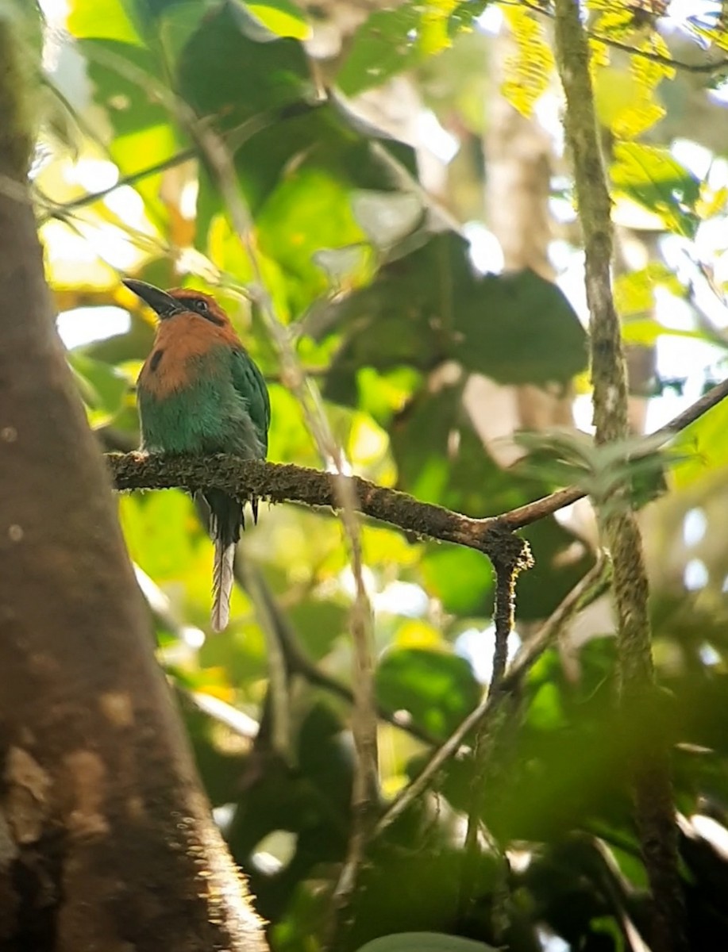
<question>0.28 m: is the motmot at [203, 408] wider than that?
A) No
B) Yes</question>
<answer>A</answer>
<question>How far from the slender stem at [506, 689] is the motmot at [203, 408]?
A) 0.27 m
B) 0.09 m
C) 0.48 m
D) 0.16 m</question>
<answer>C</answer>
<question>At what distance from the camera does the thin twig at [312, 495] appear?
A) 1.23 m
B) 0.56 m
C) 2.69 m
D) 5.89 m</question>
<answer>A</answer>
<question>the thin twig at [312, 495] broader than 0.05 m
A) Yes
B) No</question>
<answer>B</answer>
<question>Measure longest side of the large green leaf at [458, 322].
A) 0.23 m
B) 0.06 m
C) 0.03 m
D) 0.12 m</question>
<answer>A</answer>
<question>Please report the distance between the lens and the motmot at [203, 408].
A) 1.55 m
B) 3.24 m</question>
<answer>A</answer>
